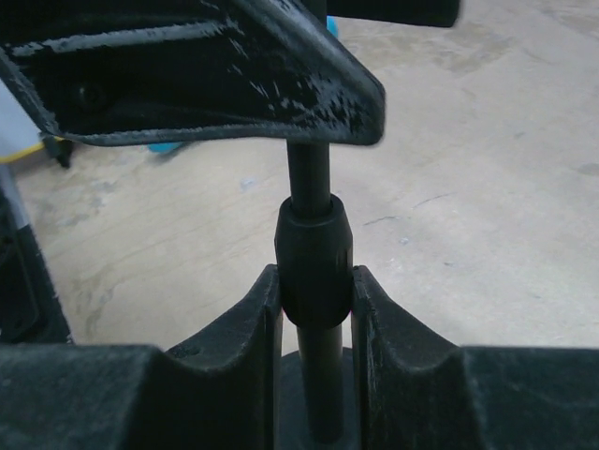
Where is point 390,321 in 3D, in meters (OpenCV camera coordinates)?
(0.021, 0.022, 0.091)

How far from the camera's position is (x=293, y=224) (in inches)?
4.35

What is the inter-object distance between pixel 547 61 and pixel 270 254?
1.028ft

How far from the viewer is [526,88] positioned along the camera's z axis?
352mm

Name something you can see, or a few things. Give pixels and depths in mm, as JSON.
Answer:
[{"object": "stand", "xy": [315, 258], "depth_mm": 114}]

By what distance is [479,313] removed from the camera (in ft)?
0.800

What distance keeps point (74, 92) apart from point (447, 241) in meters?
0.243

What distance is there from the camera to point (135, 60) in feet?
0.292

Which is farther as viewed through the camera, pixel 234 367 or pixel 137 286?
pixel 137 286

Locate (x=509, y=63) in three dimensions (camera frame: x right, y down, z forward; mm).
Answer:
(202, -155, 378)

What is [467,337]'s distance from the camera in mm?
237

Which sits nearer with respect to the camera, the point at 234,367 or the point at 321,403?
the point at 234,367

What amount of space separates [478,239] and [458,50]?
0.771ft

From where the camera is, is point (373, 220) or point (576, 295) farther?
point (373, 220)

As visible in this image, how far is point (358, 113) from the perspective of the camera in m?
0.078

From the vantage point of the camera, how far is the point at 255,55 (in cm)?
7.8

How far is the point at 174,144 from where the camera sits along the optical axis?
414 mm

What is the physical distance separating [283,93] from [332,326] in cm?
7.9
